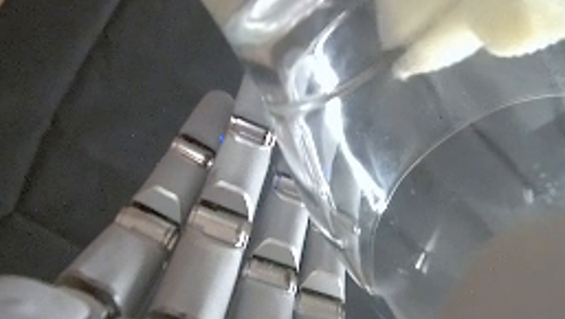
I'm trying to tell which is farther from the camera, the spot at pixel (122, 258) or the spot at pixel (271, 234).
the spot at pixel (271, 234)
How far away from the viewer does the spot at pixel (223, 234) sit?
11.5 centimetres
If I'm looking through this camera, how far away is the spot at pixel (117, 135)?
51.8 centimetres
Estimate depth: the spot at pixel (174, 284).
10.1 centimetres
